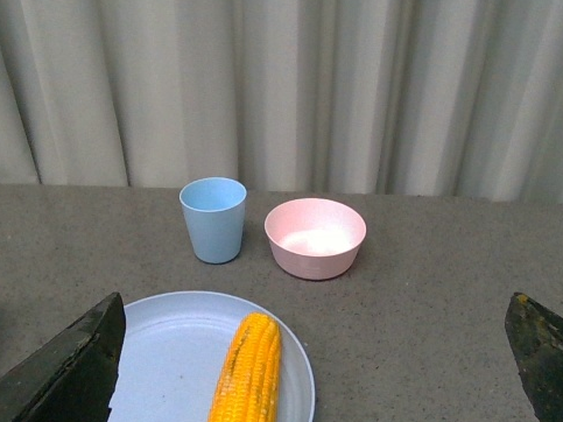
> Give me the range from the camera to the spot at pixel (98,311). I need it in cm.
Roughly 8.9 cm
> what depth is the spot at pixel (555,175) at
I need it in cm.
Roughly 71.5 cm
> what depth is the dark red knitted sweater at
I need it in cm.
Can't see any dark red knitted sweater
